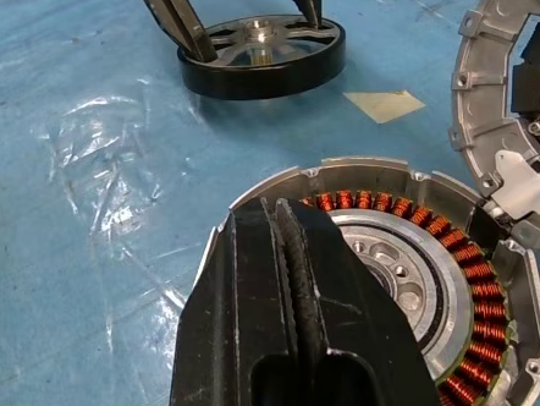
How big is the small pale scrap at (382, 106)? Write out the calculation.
True size ≈ 2.9 cm
Edges: (360, 107), (424, 106)
Size in pixels = √((424 − 360)² + (107 − 106)²) = 64 px
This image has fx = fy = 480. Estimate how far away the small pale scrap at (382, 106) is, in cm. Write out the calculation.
Distance = focal length × true size / size in pixels = 480 × 2.9 / 64 = 21.8 cm
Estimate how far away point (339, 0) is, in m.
0.303
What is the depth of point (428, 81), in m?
0.233
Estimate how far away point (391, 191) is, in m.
0.161
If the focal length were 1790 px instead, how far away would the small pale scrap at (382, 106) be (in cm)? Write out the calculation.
Distance = focal length × true size / size in pixels = 1790 × 2.9 / 64 = 81.1 cm
